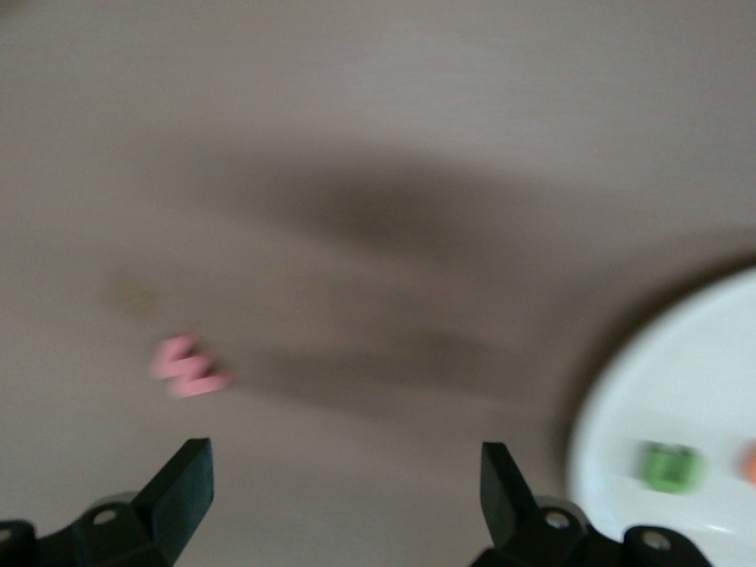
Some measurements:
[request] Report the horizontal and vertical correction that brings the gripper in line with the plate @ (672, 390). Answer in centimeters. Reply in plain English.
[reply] Move 14.9 cm right and 0.4 cm up to align with the plate @ (672, 390).
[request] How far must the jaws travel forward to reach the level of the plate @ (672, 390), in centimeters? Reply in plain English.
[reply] Close to 4.9 cm.
